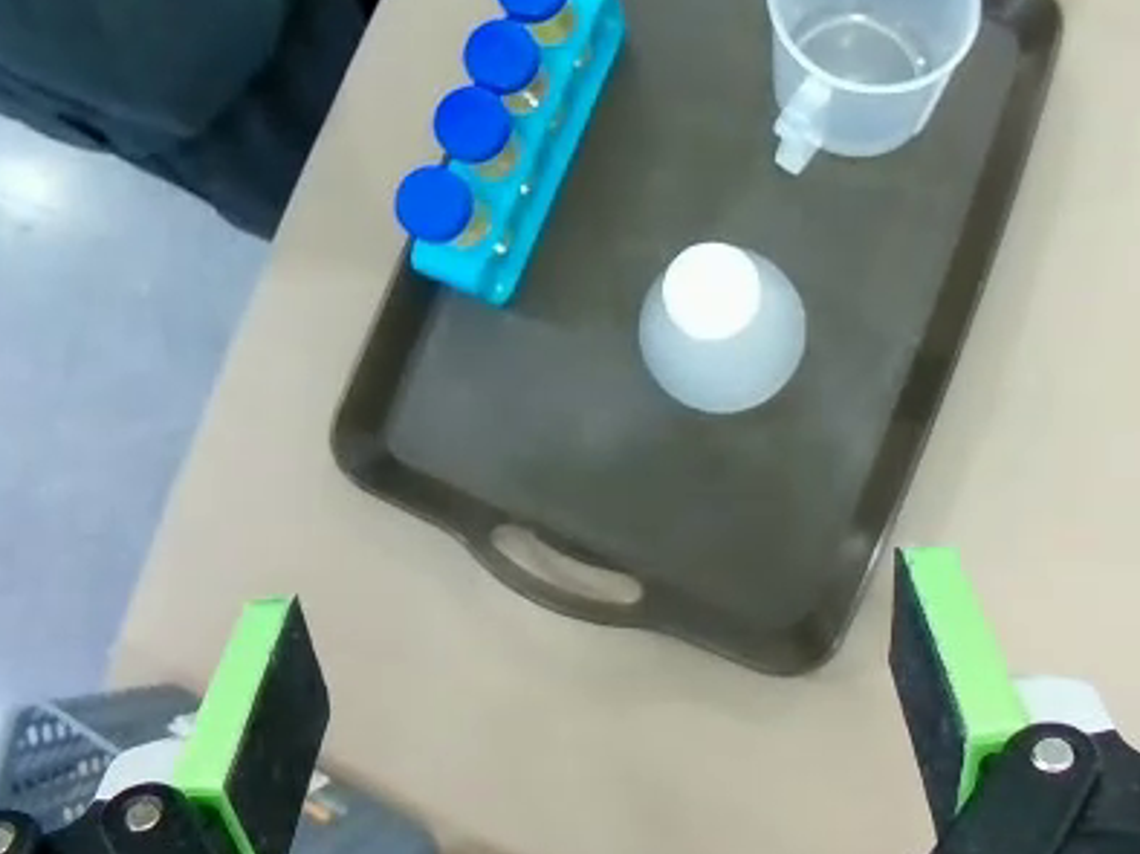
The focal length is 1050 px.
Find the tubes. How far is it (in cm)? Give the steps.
Pixel: (504, 131)
Edges: (458, 160), (500, 101)
Size in the image = √((500 − 458)² + (160 − 101)²) = 72 px
Actual size ≈ 3.3 cm
Distance from the camera = focal length × actual size ÷ size in the image = 1050 × 3.3 ÷ 72 = 48.1 cm
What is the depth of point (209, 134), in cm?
72.0
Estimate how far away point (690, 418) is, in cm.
53.5
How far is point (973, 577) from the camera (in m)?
0.494
